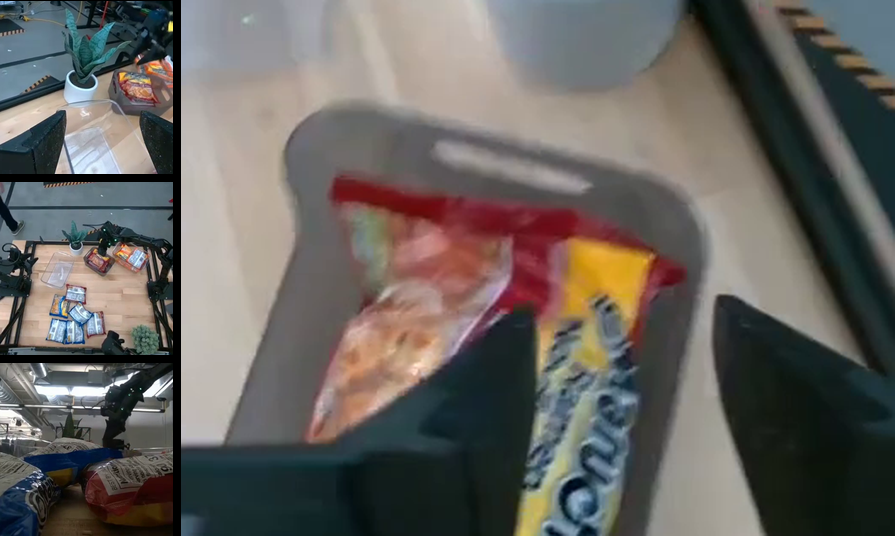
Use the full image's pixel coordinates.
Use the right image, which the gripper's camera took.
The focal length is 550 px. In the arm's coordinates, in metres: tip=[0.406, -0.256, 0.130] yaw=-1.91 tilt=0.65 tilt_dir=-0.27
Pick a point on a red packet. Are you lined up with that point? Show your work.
Red packet: pixel (464, 301)
Spot straight below the gripper: (612, 357)
Offset right in the picture ~ -0.045 m
Offset up in the picture ~ 0.017 m
Picture right, in the arm's axes = (cos(yaw), sin(yaw)) = (cos(-1.91), sin(-1.91)) = (-0.333, -0.943)
Picture up, in the arm's axes = (-sin(yaw), cos(yaw)) = (0.943, -0.333)
Move = offset right * picture right + offset up * picture up = -0.045 * (-0.333, -0.943) + 0.017 * (0.943, -0.333) = (0.031, 0.037) m
Goal = tip + move = (0.406, -0.256) + (0.031, 0.037) = (0.437, -0.219) m
Distance to move = sqrt(0.031**2 + 0.037**2) = 0.048 m
Lined up (within 0.02 m)? 0.048 >= 0.02, so no
